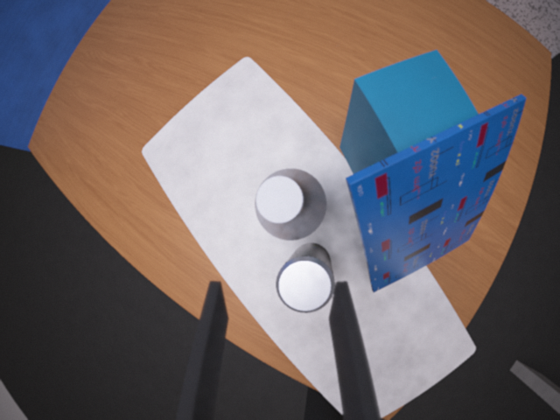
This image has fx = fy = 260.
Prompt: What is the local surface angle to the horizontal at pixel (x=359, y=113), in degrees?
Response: 90 degrees.

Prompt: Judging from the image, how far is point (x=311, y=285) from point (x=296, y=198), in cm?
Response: 9.2 cm.

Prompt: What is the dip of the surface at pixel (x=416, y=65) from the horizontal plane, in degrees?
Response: 0 degrees.

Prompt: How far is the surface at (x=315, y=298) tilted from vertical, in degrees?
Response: 90 degrees.

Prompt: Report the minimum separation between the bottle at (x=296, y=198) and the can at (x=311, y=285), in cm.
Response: 1.5 cm.

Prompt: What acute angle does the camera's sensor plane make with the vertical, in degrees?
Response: 81 degrees.

